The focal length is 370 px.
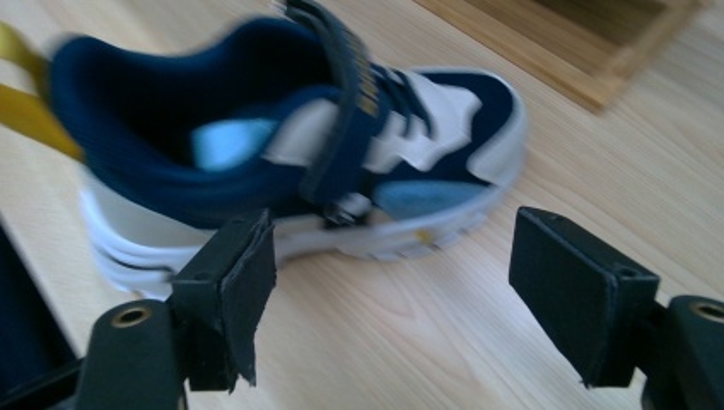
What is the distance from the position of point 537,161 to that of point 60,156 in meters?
0.284

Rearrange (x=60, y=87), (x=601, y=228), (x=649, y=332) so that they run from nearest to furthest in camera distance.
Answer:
(x=649, y=332)
(x=60, y=87)
(x=601, y=228)

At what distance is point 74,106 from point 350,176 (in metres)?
0.089

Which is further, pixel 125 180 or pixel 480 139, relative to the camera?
pixel 480 139

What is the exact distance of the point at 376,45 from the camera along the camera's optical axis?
0.912 feet

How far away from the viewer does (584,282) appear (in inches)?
2.83

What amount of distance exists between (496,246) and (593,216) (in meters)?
0.066

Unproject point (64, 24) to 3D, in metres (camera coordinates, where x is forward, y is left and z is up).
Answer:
(0.268, 0.216, 0.131)

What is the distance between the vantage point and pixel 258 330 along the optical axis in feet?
0.561

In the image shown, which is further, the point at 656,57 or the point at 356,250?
the point at 656,57

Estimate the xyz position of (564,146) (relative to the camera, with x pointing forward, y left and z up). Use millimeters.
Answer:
(241, -132, 38)

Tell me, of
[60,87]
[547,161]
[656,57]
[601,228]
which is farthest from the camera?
[656,57]

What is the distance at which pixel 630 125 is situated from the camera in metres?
0.255

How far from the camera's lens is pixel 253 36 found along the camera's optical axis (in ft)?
0.468

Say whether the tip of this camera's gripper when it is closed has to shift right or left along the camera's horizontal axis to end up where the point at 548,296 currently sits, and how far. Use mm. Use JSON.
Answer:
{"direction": "right", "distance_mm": 34}

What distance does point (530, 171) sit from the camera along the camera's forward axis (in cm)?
22.9

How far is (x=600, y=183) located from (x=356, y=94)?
0.181m

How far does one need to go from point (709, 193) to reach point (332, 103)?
0.816 ft

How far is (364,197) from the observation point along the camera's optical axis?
159 mm

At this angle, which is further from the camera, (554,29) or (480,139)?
(554,29)

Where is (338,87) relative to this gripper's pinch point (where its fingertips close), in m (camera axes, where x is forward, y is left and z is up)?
(0.022, 0.017, 0.049)

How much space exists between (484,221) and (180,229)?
15.5 cm

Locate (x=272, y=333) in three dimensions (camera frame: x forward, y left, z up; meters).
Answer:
(0.171, 0.041, -0.060)

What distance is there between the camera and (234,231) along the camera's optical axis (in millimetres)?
85

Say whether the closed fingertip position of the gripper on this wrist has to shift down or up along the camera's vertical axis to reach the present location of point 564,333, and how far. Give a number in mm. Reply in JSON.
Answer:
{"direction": "down", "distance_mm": 21}

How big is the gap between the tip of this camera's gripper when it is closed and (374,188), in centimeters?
4.8

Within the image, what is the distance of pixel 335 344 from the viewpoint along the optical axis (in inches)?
6.71
